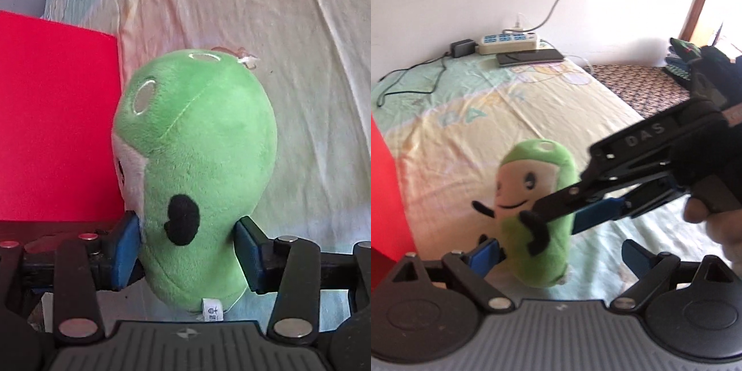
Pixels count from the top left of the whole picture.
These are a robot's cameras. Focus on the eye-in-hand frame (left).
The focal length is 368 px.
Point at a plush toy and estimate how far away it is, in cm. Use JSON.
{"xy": [203, 148], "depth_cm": 12.3}
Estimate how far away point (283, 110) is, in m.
0.18
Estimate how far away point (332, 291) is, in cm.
13.6
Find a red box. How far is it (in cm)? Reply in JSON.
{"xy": [50, 118], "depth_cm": 28.7}
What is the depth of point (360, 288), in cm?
7.1
